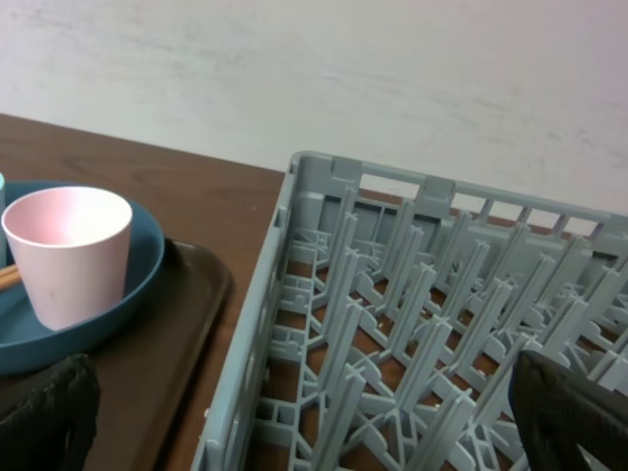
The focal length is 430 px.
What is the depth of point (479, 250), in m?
0.329
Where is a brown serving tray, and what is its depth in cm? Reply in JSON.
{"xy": [145, 359], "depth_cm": 29.3}
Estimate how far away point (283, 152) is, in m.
0.613
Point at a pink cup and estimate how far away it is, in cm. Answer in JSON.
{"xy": [67, 221], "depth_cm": 30.5}
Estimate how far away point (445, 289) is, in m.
0.411
